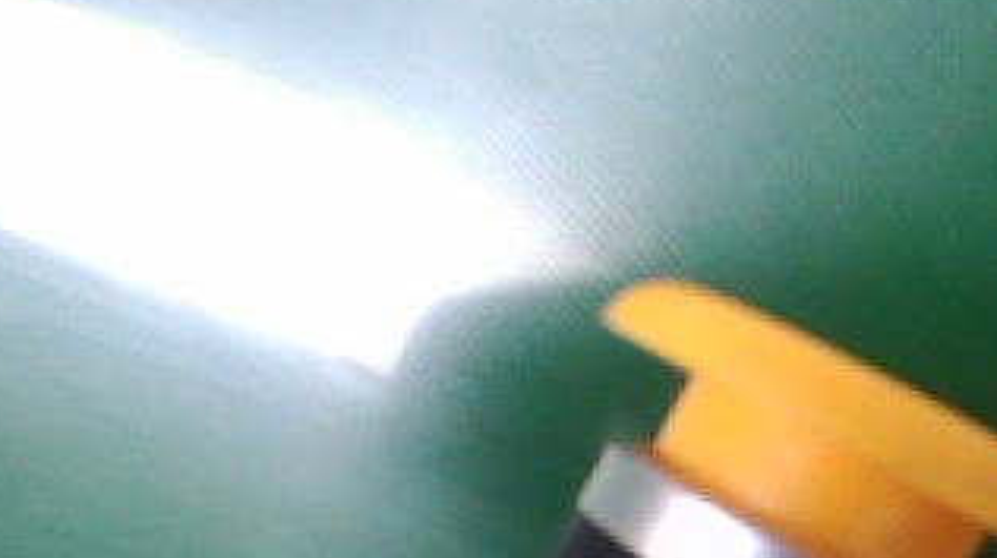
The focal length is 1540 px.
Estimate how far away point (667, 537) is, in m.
0.101
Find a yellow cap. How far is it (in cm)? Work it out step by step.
Position in the image: (866, 471)
Edges: (801, 547), (887, 375)
Apparent size = √((887 - 801)² + (547 - 375)²) = 192 px
Physical size ≈ 1.2 cm
Distance = focal length · physical size / apparent size = 1540 · 1.2 / 192 = 9.6 cm
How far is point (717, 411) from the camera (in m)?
0.106
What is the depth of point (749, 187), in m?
0.136
